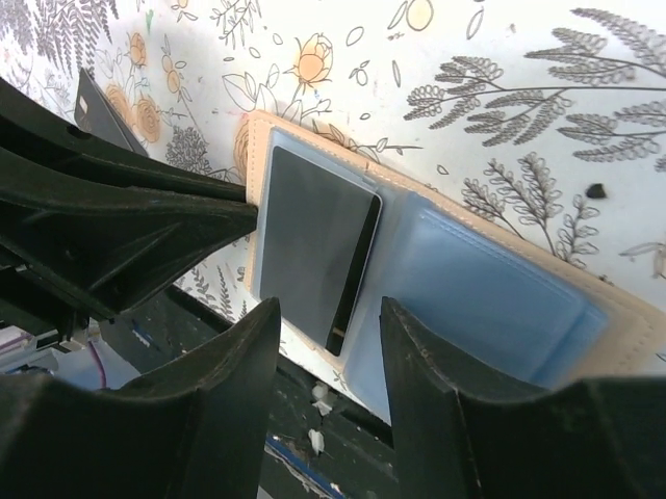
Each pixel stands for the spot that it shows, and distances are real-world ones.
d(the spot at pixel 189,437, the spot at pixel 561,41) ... 123 millimetres
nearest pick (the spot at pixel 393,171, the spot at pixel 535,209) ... the spot at pixel 535,209
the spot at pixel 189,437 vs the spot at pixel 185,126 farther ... the spot at pixel 185,126
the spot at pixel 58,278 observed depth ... 156 millimetres
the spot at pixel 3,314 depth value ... 155 millimetres
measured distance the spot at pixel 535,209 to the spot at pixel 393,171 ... 50 millimetres
